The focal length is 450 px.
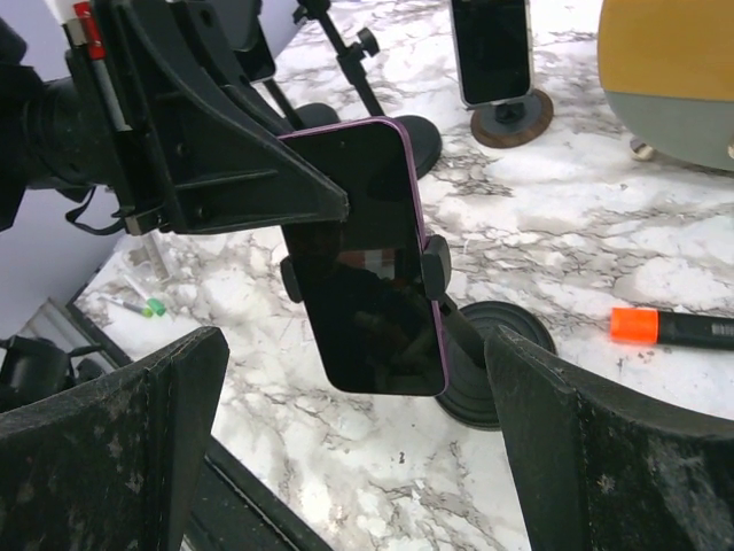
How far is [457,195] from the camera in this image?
1.654 ft

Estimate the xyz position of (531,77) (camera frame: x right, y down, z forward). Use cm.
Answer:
(16.1, -20.1, 44.6)

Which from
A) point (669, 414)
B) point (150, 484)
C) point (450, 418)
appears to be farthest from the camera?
point (450, 418)

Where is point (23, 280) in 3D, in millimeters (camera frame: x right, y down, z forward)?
(-541, 3, 692)

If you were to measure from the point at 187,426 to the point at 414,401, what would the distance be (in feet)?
1.027

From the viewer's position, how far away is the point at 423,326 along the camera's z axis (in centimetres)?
21.7

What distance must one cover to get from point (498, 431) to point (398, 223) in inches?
9.59

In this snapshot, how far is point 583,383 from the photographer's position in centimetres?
9.2

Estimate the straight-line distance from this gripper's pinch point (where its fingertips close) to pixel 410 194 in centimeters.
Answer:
7.3

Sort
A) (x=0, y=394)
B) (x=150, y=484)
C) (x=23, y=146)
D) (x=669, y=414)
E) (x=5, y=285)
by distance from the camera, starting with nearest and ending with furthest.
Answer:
(x=669, y=414) < (x=150, y=484) < (x=23, y=146) < (x=0, y=394) < (x=5, y=285)

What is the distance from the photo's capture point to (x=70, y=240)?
0.720 m

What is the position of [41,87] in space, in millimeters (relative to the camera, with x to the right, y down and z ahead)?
(-166, -97, 225)

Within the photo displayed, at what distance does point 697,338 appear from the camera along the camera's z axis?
332mm

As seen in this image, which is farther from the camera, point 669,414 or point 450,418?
point 450,418

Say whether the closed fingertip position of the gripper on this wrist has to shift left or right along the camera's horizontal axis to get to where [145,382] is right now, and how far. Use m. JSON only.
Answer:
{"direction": "left", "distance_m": 0.043}

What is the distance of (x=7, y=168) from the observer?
242 mm

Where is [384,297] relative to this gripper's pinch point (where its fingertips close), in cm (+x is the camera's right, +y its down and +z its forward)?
(1.3, -1.0, 6.7)

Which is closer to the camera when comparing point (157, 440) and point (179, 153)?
point (157, 440)

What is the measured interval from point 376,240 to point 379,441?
25.8cm

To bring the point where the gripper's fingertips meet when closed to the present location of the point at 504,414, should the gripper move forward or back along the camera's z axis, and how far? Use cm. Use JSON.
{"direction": "back", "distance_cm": 2.0}

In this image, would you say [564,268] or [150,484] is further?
[564,268]

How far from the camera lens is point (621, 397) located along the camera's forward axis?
8.5cm

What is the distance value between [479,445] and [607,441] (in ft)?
1.052

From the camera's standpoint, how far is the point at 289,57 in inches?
31.76

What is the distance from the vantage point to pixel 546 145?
49.0cm

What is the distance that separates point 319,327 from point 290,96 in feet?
2.005

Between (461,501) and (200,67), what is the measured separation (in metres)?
0.345
